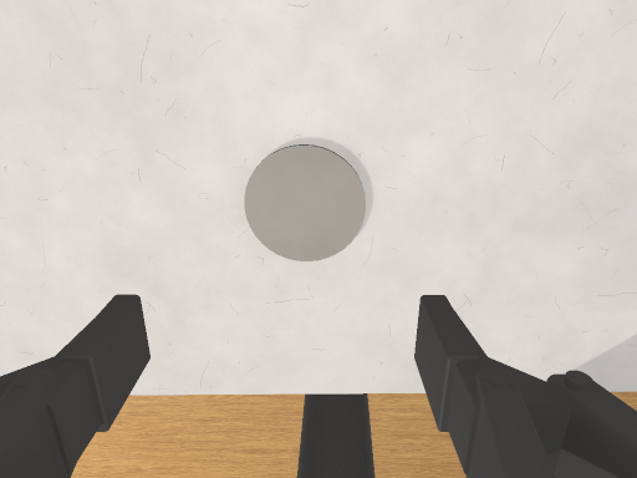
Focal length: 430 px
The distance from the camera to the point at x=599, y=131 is 28.7 centimetres.
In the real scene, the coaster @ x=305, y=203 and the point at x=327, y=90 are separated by 8.0 centimetres, point to point.
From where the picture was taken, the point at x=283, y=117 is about 29.2 centimetres away.
